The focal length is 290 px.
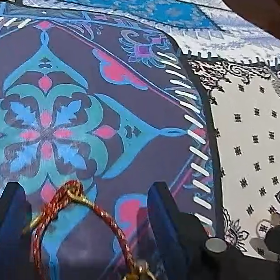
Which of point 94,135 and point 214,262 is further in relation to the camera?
point 94,135

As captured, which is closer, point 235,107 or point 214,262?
point 214,262

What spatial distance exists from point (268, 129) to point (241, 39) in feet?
0.424

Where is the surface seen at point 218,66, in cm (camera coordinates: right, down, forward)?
(6.5, -5.8, 22.4)

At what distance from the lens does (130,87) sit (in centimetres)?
17.6

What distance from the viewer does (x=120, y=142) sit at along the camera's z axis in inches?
6.19

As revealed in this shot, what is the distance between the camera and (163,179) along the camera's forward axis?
162 millimetres

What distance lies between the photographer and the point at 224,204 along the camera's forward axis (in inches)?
7.02

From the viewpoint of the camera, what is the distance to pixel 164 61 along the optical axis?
204 millimetres

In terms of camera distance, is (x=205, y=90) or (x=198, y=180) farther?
(x=205, y=90)

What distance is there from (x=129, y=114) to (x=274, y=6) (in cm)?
212.5

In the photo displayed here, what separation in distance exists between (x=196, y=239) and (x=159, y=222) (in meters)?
0.022

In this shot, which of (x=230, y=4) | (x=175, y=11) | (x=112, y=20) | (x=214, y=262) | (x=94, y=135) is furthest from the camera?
(x=230, y=4)

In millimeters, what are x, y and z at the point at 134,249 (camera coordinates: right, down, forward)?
(-1, 57, 144)

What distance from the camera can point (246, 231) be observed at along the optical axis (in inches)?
7.11

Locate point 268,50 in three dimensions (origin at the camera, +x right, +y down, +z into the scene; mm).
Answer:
(144, -93, 283)

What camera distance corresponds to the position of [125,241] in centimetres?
14.2

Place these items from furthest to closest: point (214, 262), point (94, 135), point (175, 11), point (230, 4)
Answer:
point (230, 4), point (175, 11), point (94, 135), point (214, 262)

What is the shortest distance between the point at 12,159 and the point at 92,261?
66 millimetres

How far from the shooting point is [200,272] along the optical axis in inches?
3.04

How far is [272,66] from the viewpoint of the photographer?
0.263 m

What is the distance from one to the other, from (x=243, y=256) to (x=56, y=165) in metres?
0.099
